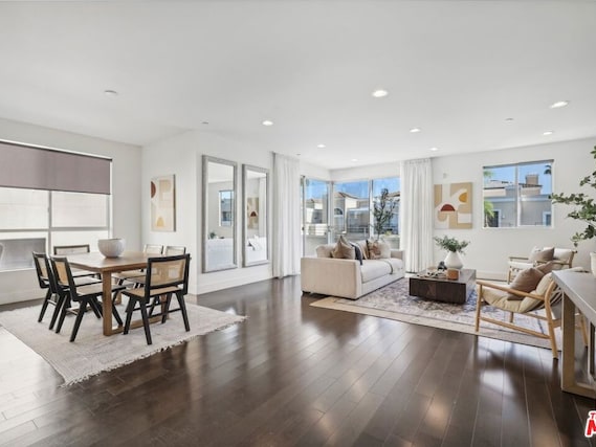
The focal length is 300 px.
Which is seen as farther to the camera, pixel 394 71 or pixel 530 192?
pixel 530 192

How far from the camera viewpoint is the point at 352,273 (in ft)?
14.8

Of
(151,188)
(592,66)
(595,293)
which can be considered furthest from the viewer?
(151,188)

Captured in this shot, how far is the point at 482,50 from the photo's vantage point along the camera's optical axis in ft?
8.63

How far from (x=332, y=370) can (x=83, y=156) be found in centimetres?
560

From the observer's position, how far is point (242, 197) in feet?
19.1

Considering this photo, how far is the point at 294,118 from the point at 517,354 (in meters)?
3.79

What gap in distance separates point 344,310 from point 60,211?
16.4 feet

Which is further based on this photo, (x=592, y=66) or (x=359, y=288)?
(x=359, y=288)

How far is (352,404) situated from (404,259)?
514 centimetres

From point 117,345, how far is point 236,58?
2.90 meters

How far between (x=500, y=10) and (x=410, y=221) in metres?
5.38

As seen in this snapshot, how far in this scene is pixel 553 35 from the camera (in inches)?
94.8

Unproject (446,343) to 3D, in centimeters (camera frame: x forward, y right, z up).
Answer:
(287, 143, -115)

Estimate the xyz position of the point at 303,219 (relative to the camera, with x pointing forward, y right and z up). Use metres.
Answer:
(7.83, 0.14, 0.11)

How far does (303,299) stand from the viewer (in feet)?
15.3

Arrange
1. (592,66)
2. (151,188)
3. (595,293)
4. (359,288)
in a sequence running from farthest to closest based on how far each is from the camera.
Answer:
(151,188) → (359,288) → (592,66) → (595,293)

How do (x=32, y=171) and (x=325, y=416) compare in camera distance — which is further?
(x=32, y=171)

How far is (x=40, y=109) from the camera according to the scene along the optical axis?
4091 mm

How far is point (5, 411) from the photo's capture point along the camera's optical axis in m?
1.87

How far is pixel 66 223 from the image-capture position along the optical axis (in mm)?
5225

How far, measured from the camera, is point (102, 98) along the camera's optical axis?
146 inches

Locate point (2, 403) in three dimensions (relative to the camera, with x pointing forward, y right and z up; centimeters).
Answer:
(196, -191, -116)
